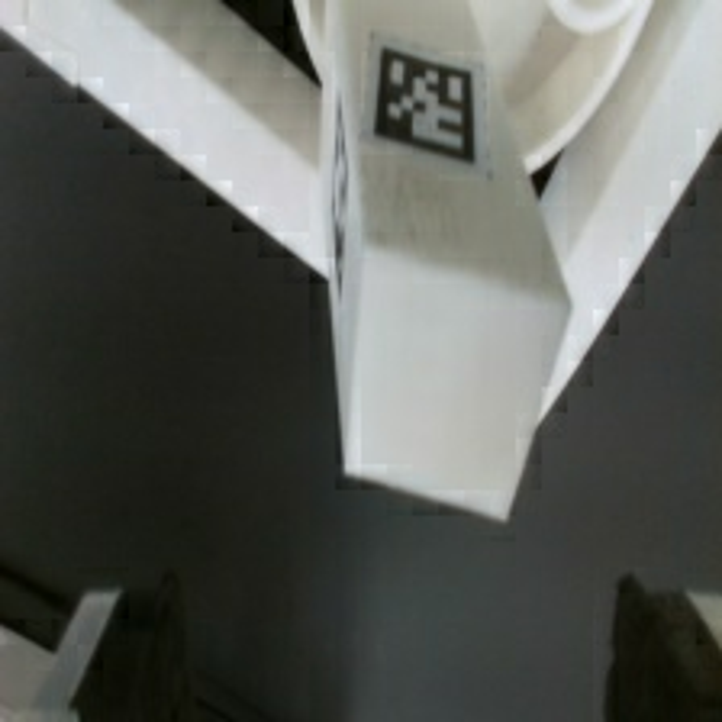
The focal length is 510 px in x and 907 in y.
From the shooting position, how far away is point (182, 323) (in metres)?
0.226

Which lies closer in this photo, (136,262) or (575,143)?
(575,143)

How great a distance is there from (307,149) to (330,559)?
0.155m

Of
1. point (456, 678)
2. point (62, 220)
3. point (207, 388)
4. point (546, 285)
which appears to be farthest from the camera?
point (456, 678)

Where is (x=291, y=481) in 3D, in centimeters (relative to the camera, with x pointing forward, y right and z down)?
(25.9, -3.8, 3.6)

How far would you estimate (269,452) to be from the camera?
0.828 feet

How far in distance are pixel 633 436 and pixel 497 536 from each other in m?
0.069

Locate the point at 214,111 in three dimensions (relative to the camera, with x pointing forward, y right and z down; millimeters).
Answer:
(155, -46, -42)

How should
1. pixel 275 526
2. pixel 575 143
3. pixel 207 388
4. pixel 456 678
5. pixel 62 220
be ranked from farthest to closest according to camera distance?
pixel 456 678
pixel 275 526
pixel 207 388
pixel 62 220
pixel 575 143

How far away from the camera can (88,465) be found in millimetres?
267

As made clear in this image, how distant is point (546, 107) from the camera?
0.507 feet

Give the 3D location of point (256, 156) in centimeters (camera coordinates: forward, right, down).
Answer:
(15.9, -3.4, -3.5)

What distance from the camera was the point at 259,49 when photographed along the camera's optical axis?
17.1 centimetres

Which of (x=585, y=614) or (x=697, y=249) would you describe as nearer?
(x=697, y=249)

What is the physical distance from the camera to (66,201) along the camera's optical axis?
0.676ft

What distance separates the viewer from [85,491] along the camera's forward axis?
0.902 feet

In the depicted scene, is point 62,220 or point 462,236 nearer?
point 462,236

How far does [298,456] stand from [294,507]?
22 millimetres

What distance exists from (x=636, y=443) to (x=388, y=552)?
124 mm

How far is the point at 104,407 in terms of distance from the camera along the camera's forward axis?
0.818 feet

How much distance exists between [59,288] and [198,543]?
0.344 feet

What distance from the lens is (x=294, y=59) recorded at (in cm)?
17.8

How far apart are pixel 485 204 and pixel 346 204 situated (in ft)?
0.091
